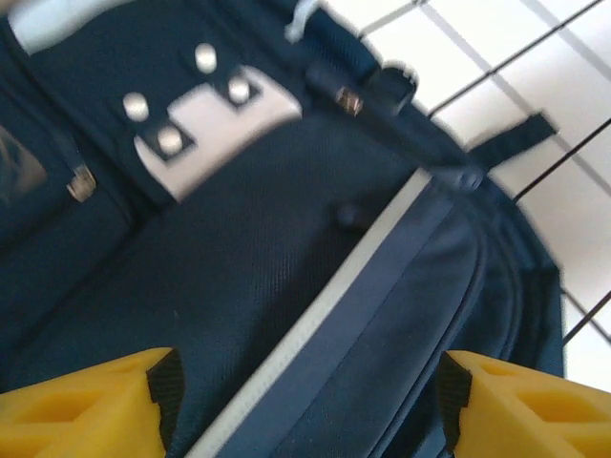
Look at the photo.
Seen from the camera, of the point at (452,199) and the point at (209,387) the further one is the point at (452,199).
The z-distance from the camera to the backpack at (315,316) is 0.177 meters.
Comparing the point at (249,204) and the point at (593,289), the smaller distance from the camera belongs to the point at (249,204).
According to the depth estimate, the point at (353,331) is 0.177 meters from the camera.
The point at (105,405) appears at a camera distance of 0.064 meters.
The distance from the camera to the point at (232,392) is 0.169 meters.
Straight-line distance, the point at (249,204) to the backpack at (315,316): 0.070 meters.
